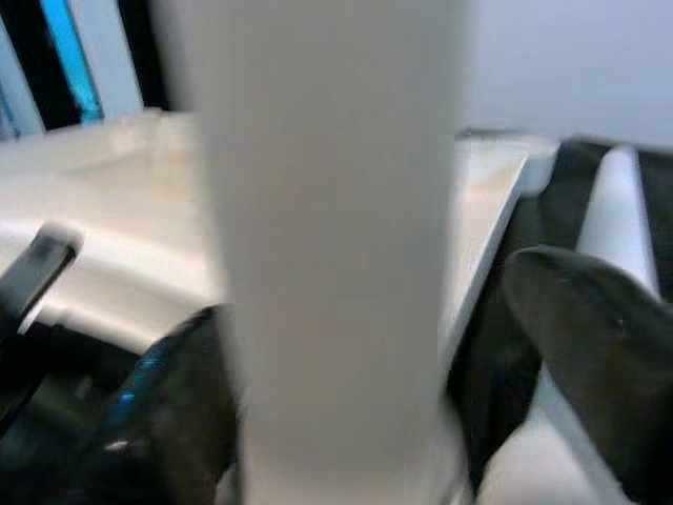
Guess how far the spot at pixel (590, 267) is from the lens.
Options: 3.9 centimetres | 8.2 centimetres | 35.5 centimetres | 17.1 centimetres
8.2 centimetres
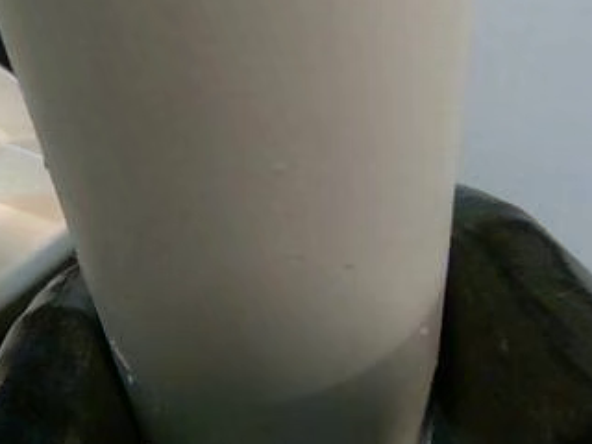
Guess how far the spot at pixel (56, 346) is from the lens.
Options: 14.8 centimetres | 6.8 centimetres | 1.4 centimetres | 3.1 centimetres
6.8 centimetres
